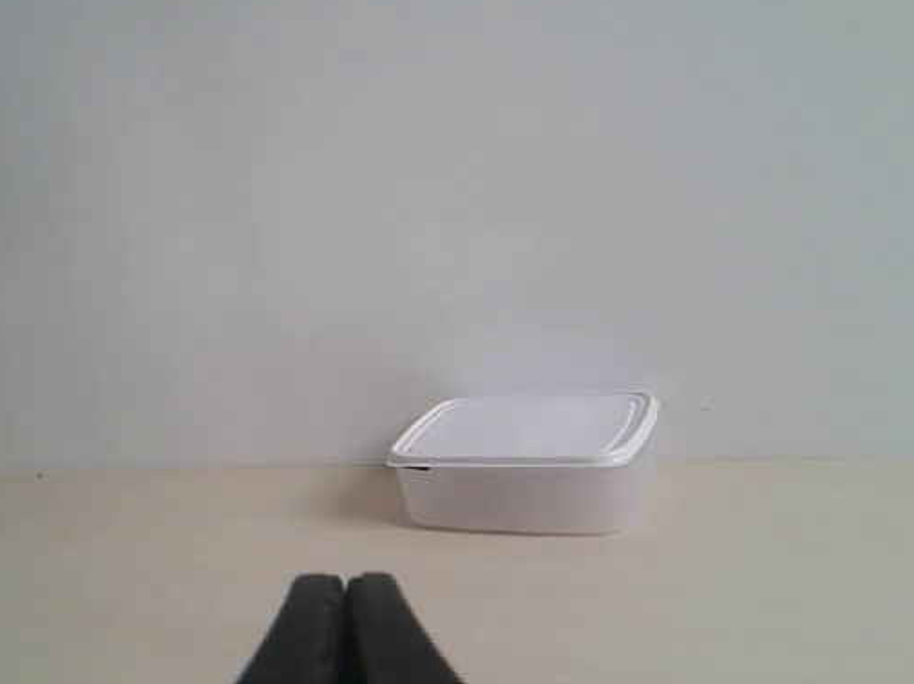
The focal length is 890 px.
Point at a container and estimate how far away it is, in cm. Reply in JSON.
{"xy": [489, 462], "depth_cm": 64.3}
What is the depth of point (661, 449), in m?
0.71
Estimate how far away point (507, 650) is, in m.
0.52
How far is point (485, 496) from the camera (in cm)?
65.3
